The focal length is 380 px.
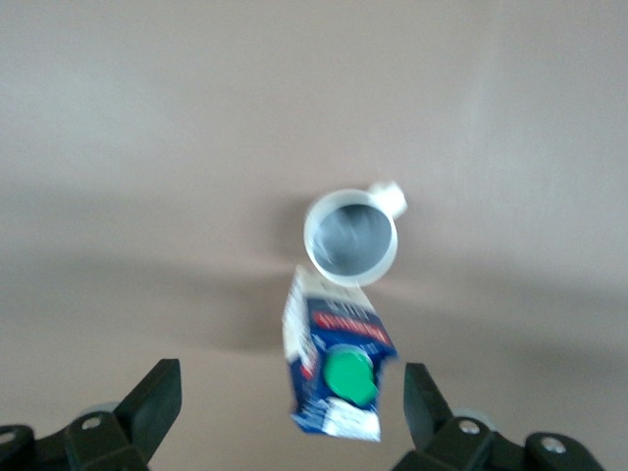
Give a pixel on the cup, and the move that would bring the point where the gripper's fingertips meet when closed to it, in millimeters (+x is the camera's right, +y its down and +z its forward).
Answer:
(351, 237), offset (50, -64, 269)

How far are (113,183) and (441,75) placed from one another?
376 millimetres

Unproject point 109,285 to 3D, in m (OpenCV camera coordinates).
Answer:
(-0.235, 0.051, 0.428)

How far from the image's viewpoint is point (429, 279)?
1.472 ft

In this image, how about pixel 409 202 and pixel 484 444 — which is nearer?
pixel 484 444

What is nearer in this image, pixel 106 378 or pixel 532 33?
pixel 532 33

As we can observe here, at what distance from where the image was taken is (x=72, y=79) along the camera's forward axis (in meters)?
0.392

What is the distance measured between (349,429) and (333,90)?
0.327 meters

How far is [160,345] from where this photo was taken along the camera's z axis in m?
0.442

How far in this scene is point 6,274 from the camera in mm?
419

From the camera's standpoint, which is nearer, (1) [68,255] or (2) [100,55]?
(2) [100,55]

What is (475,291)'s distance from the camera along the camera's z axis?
45.4cm

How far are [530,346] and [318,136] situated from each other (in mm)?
365

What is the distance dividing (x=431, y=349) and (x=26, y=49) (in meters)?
0.550

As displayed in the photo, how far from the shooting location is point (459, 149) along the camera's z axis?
0.427 m

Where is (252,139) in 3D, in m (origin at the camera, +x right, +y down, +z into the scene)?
(-0.070, -0.108, 0.412)

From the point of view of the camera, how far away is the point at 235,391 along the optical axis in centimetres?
45.7

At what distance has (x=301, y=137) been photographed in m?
0.415

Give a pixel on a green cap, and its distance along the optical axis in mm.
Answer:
(349, 376), 249 mm
